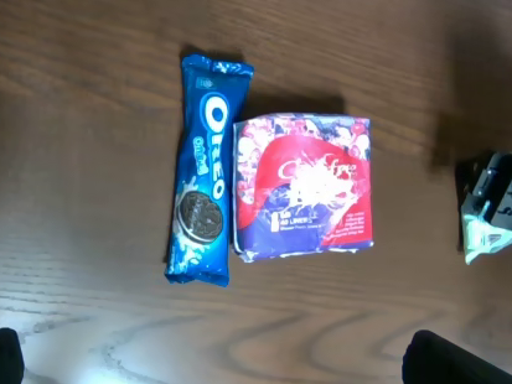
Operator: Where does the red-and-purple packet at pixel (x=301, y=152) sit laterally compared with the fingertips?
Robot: right 77 millimeters
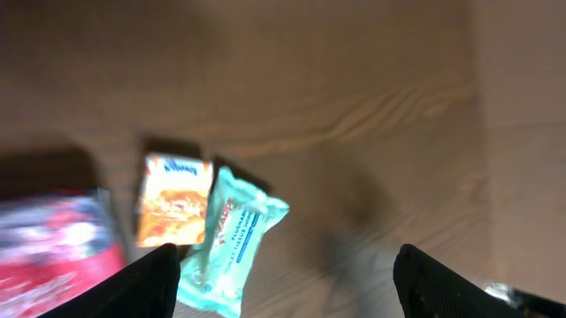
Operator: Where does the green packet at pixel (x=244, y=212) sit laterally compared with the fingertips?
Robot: left 37 millimeters
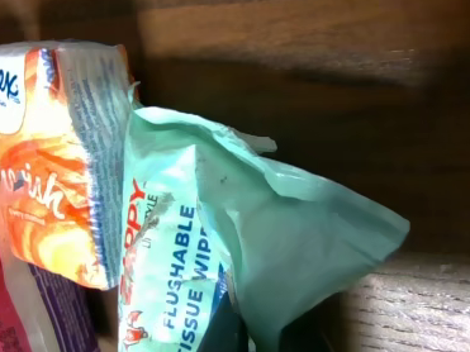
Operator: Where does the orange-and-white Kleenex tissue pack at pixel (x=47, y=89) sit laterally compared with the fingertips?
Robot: left 48 millimeters
